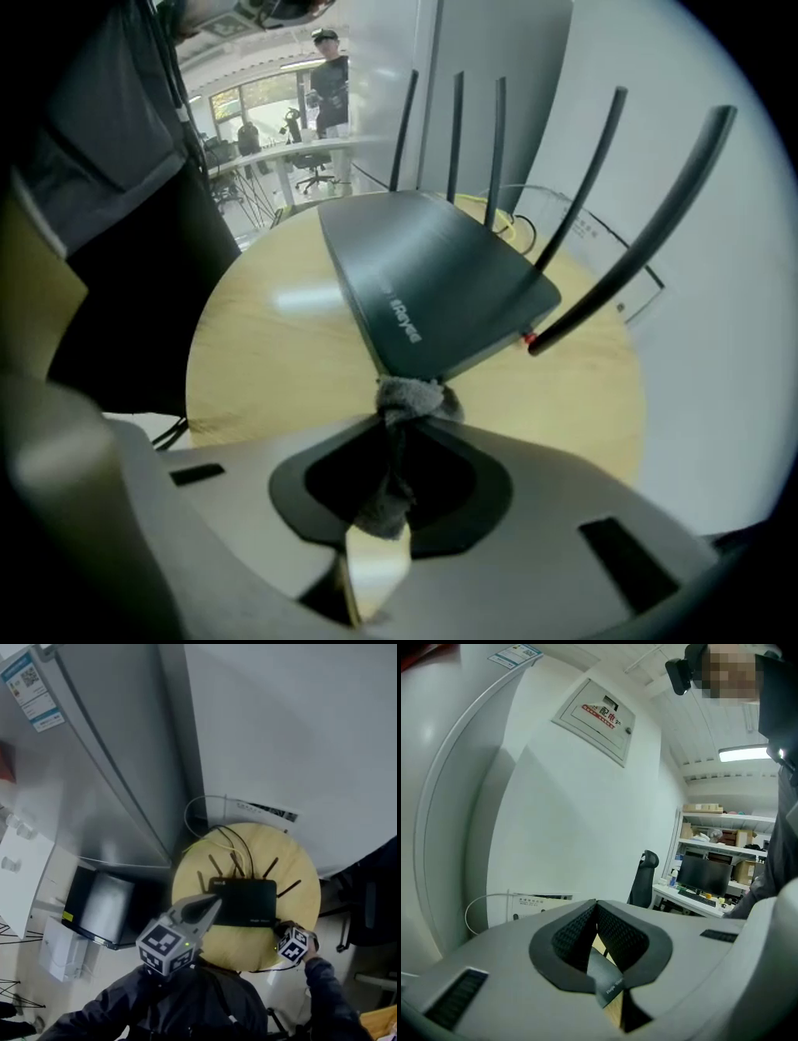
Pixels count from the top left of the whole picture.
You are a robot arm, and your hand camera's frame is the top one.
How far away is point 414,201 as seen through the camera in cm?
22.7

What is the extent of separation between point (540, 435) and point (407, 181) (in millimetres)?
545

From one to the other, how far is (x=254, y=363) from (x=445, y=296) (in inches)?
6.37

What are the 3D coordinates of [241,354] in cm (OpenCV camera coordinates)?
(-13.9, 3.2, 13.7)

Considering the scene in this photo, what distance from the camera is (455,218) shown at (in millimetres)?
205

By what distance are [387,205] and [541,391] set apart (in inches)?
10.16

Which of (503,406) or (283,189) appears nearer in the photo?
(503,406)

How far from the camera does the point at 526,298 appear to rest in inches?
5.19

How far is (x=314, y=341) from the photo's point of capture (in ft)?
0.495

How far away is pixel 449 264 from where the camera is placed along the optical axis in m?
0.147

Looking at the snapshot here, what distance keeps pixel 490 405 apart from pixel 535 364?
65 millimetres

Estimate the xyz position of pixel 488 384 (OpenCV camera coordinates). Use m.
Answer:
(0.072, 0.053, 0.137)

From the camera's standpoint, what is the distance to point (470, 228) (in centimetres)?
19.2

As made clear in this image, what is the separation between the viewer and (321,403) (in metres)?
0.123

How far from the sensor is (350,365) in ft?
0.463

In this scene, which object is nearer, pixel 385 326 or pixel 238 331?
pixel 385 326

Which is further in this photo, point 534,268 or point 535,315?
point 534,268
